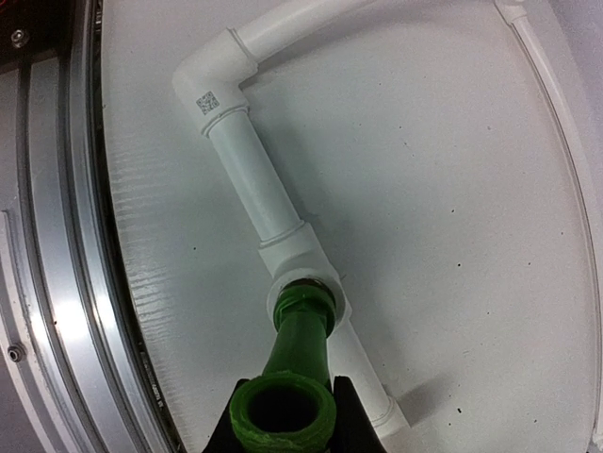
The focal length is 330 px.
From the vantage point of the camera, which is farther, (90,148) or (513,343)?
(513,343)

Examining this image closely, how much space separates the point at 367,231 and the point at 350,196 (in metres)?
0.028

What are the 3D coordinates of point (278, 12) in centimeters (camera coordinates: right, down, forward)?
(-0.9, -11.9, 15.3)

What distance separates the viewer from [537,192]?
0.983 feet

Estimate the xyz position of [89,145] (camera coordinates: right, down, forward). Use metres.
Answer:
(-0.122, -0.048, 0.162)

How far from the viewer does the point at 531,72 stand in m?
0.317

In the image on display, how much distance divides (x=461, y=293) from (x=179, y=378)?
9.13 inches

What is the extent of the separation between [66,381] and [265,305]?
138 millimetres

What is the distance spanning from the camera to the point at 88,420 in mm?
150

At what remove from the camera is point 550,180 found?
0.312 meters

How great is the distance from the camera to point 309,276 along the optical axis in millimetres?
153

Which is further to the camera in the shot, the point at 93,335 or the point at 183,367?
the point at 183,367

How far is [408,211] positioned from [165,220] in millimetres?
172

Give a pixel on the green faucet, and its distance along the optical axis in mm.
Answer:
[300, 344], 95 mm

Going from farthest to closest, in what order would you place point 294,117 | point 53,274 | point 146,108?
point 294,117 → point 146,108 → point 53,274

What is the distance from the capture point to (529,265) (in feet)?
0.951

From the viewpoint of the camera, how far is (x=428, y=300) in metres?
0.241

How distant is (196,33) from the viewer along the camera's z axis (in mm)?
190
